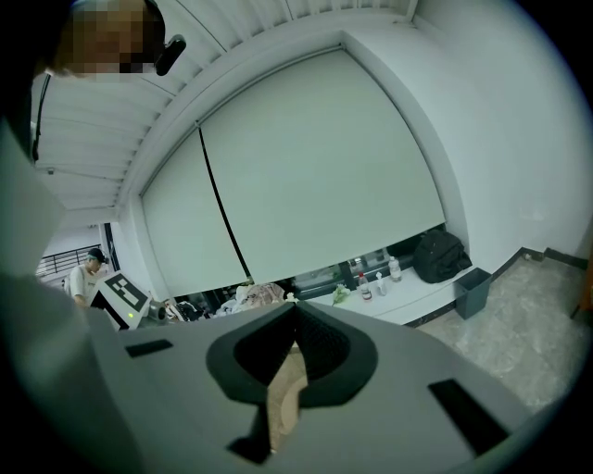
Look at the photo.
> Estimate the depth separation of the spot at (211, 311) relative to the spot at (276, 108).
Just about 0.55 m.
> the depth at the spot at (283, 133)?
The spot at (283, 133) sits about 1.00 m away.
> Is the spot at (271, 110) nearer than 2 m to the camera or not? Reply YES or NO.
YES
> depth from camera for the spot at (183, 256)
Close to 1.47 m.
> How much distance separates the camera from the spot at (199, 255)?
Estimated at 1.39 m.
